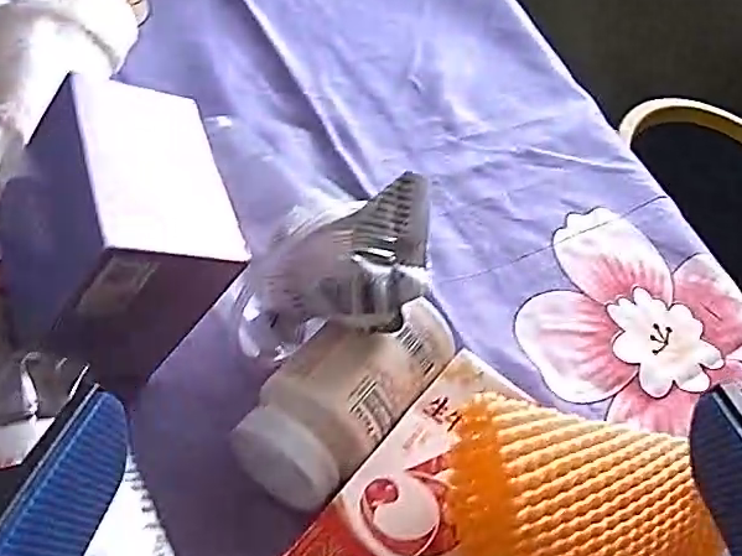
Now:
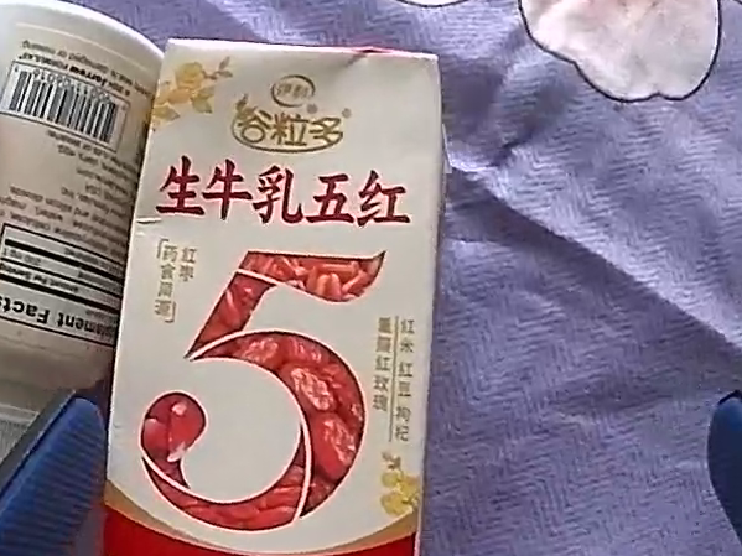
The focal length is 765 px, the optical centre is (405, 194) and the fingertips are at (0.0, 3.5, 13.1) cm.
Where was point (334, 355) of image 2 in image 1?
[466, 504]
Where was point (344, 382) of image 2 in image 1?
[460, 520]
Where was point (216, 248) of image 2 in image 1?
[439, 440]
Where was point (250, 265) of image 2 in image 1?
[448, 455]
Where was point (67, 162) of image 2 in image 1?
[409, 374]
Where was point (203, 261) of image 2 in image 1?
[431, 441]
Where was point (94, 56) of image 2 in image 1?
[434, 338]
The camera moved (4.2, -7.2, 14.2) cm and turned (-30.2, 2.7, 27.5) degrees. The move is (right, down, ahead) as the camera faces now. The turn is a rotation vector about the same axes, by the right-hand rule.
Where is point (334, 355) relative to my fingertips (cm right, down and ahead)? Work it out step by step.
In image 1: (466, 504)
Lens distortion: too large to triangulate
Estimated depth: about 12.0 cm
Right of the camera = (x - centre x) * depth / focal length = (334 - 405) * 12.0 / 765 = -1.1 cm
Down from the camera = (y - centre y) * depth / focal length = (355 - 194) * 12.0 / 765 = 2.5 cm
Offset = (right, down, depth) - fingertips = (-1.1, 2.5, 12.0) - (0.0, 3.5, 13.1) = (-1.1, -1.0, -1.1) cm
Between the fingers? maybe
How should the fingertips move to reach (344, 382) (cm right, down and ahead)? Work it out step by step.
In image 1: (460, 520)
Lens distortion: too large to triangulate
Estimated depth: about 11.9 cm
Right of the camera = (x - centre x) * depth / focal length = (344 - 405) * 11.9 / 765 = -0.9 cm
Down from the camera = (y - centre y) * depth / focal length = (382 - 194) * 11.9 / 765 = 2.9 cm
Offset = (right, down, depth) - fingertips = (-0.9, 2.9, 11.9) - (0.0, 3.5, 13.1) = (-0.9, -0.6, -1.2) cm
Between the fingers? yes
